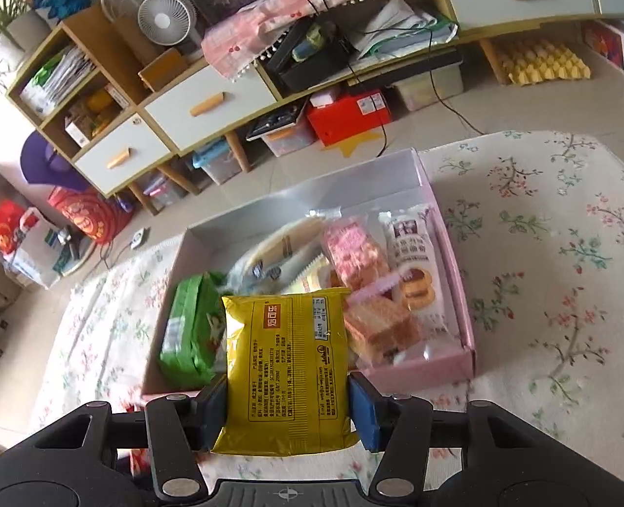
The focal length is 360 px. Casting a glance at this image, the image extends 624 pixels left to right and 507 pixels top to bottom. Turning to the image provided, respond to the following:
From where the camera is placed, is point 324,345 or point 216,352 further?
point 216,352

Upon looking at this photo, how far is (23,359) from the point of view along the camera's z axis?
1319mm

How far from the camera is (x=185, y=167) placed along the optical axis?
1.222m

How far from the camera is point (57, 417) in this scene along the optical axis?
1.184ft

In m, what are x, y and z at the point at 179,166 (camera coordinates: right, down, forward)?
(-0.460, -0.315, 1.211)

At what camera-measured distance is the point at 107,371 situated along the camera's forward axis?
1.202 feet

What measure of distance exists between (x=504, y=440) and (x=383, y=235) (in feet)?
0.734

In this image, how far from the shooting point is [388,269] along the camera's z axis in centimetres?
25.3

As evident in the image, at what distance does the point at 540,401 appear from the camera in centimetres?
17.6

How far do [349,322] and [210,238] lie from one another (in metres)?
0.223

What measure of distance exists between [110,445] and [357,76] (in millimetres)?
1005

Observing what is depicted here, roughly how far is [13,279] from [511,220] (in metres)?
2.393

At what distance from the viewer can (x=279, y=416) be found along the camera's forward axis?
4.65 inches

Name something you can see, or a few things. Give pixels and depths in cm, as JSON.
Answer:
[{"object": "floral cloth", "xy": [558, 298], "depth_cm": 21.0}, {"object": "pink box", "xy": [460, 357], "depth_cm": 18.1}, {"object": "yellow snack packet", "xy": [289, 371], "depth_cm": 12.8}, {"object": "green pack", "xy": [191, 332], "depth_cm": 27.8}]

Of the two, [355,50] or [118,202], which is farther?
[118,202]

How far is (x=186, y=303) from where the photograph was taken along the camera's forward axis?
0.301 metres

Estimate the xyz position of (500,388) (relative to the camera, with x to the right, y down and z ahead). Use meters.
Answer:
(0.119, 0.080, 0.194)

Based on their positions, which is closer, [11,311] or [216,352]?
[216,352]
